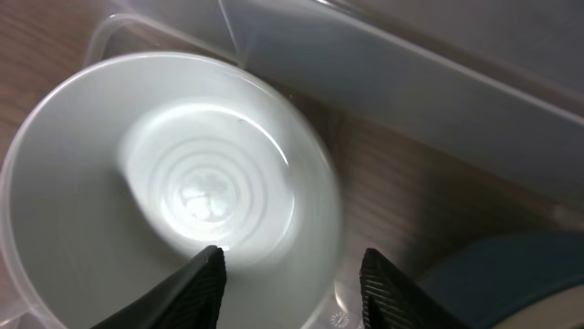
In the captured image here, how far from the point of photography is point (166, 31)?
0.149 metres

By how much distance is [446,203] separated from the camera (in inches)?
6.07

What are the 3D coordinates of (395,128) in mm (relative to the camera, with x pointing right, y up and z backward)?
(54, 18, -150)

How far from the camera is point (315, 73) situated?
0.148 m

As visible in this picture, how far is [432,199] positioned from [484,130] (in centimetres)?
4.4

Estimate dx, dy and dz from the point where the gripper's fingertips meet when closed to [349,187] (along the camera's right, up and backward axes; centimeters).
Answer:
(3.2, 2.2, -6.0)

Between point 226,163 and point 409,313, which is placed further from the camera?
point 226,163

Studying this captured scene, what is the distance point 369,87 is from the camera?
0.485 feet

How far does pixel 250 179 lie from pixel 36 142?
0.303ft

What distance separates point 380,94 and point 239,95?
70 mm

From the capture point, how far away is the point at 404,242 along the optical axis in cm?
15.8

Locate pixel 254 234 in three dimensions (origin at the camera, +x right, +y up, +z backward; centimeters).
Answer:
(-1.9, -3.8, -15.8)

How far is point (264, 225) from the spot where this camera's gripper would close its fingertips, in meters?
0.064

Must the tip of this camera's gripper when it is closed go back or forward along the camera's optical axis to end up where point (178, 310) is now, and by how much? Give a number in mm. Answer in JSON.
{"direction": "back", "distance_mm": 24}

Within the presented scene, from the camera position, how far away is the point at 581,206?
15.3cm

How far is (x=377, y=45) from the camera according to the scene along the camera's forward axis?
5.72 inches

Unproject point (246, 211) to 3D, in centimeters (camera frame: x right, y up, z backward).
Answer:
(-2.2, -2.5, -15.6)

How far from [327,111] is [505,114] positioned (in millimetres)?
90

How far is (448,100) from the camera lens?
14.8 centimetres

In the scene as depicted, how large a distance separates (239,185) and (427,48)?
0.116m

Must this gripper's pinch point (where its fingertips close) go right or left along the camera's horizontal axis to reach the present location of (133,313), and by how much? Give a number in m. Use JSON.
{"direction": "left", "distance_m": 0.032}

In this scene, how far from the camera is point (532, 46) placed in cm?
14.3

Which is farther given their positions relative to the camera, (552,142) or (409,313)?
(552,142)

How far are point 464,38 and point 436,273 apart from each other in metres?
0.120
